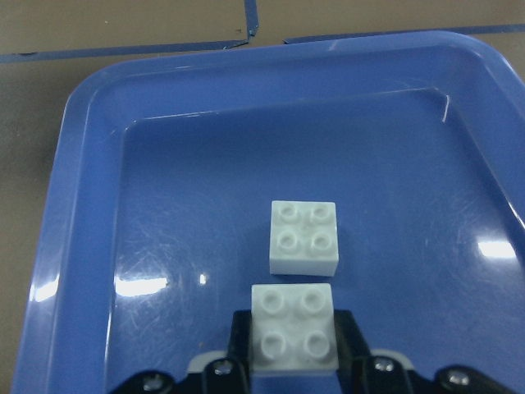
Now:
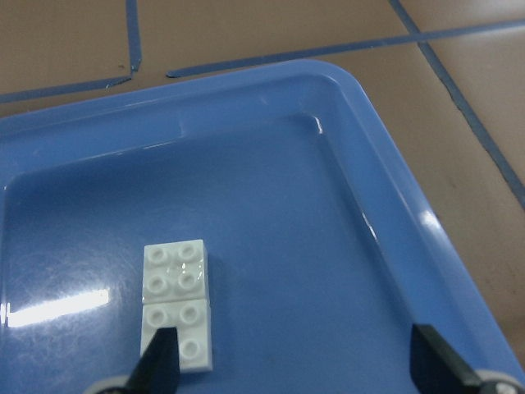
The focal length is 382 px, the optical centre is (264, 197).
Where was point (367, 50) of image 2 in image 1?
[497, 35]
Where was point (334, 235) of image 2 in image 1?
[472, 215]
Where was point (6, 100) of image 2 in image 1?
[125, 52]
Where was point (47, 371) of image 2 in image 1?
[164, 314]
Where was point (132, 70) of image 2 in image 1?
[250, 34]
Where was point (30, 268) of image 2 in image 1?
[148, 210]
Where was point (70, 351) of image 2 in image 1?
[188, 297]
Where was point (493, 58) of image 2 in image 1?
out of view
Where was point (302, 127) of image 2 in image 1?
[430, 103]
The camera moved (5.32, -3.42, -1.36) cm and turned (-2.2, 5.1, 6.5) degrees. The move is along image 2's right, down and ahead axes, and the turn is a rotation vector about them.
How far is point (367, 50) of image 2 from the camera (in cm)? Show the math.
Match in image 1: (497, 35)
Lens distortion: small
With the camera's turn undone = (497, 35) rotated by (2.2, -5.1, -6.5) degrees = (437, 3)
Parallax in x = 437 - 367 = 70 px
Pixels from centre = 437 - 264 = 173 px
Depth = (focal length × move right - pixels from centre × move ahead) / parallax = (382 × 5.32 - 173 × (-1.36)) / 70 = (2032.24 - (-235.28)) / 70 = 2267.52 / 70 = 32.4 cm
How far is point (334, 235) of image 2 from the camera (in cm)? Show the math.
Match in image 1: (472, 215)
Lens distortion: small
With the camera's turn undone = (472, 215) rotated by (2.2, -5.1, -6.5) degrees = (430, 179)
Parallax in x = 430 - 334 = 96 px
Pixels from centre = 430 - 264 = 166 px
Depth = (focal length × move right - pixels from centre × move ahead) / parallax = (382 × 5.32 - 166 × (-1.36)) / 96 = (2032.24 - (-225.76)) / 96 = 2258 / 96 = 23.5 cm
